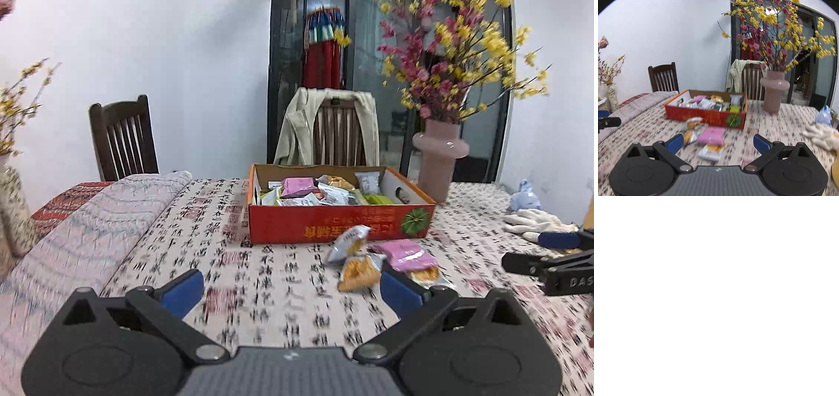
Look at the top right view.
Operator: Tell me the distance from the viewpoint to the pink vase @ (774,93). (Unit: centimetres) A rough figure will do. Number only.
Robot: 45
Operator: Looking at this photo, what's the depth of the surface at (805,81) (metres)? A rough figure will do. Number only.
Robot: 2.71
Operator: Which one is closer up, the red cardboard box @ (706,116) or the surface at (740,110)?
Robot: red cardboard box @ (706,116)
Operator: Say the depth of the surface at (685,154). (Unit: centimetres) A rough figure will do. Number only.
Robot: 28
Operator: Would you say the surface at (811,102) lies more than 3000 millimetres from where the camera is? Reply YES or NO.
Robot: NO
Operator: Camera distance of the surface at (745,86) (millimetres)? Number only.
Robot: 1241
